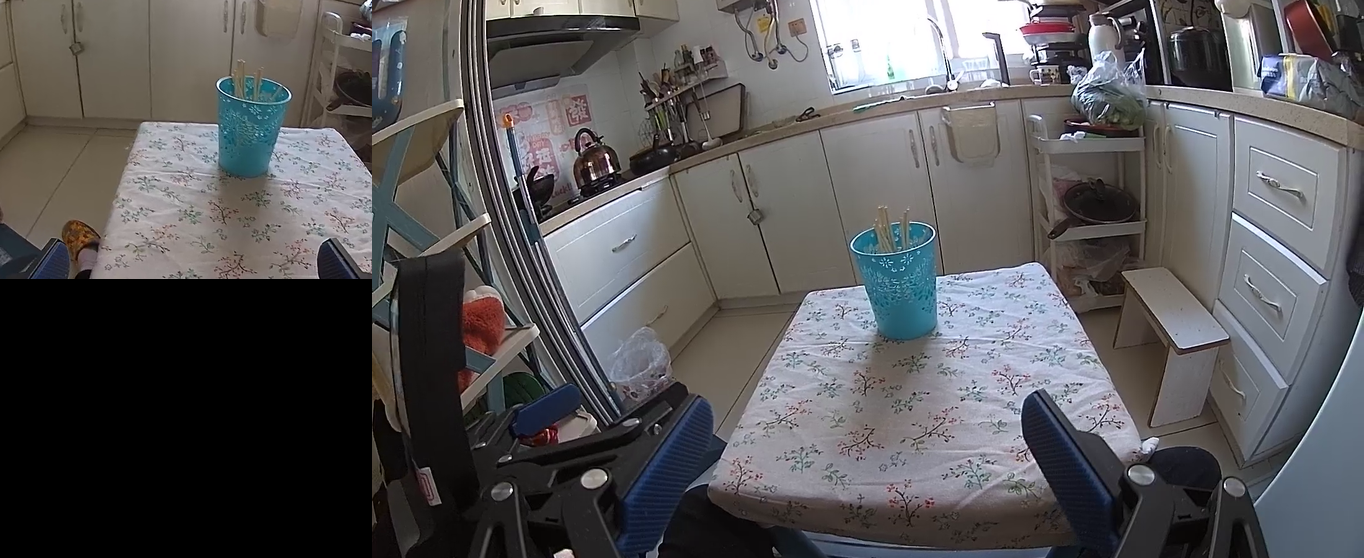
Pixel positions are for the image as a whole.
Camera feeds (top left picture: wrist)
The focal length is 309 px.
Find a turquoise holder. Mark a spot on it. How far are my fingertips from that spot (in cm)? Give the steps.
Where the fingertips would meet: pixel (191, 235), depth ≈ 13.1 cm
Turquoise holder: pixel (251, 132), depth ≈ 50.8 cm
Ahead = object depth − fingertip depth = 50.8 − 13.1 = 37.7 cm
Right of the fingertips ≈ 10.0 cm
Down from the fingertips ≈ -7.2 cm
Distance = √(ahead² + right² + down²) = √(37.7² + 10.0² + (-7.2)²) = 39.7 cm
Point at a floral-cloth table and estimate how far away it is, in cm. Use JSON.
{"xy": [244, 261], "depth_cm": 40.0}
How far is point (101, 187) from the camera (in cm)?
119.1
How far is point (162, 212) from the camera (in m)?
0.48
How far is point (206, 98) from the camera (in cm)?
141.8
